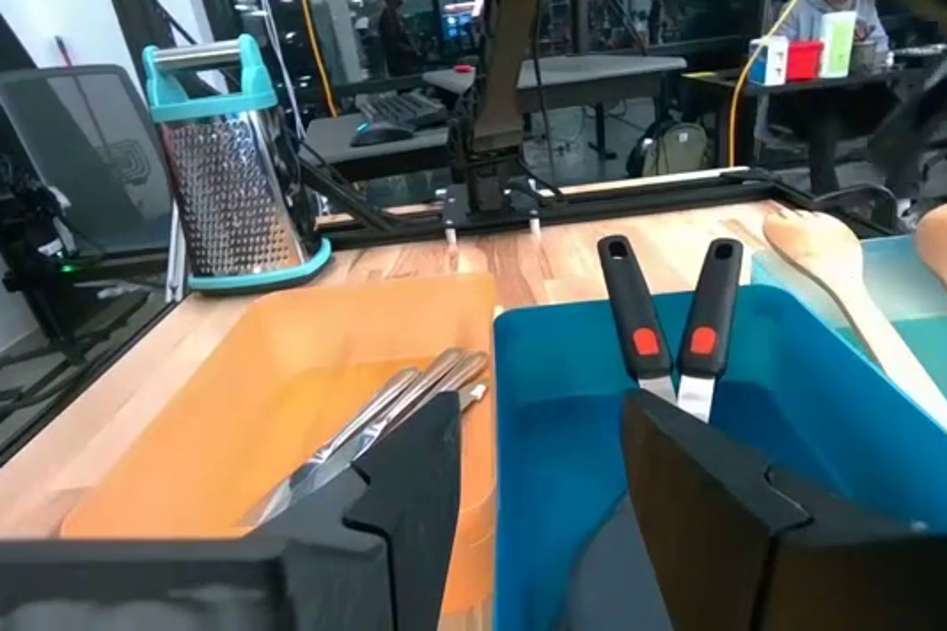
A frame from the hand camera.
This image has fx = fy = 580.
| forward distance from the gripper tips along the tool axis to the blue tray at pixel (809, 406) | 19.8 cm |
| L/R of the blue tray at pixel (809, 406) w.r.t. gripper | Right |
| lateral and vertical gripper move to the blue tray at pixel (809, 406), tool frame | Right: 17.2 cm, then down: 11.1 cm |
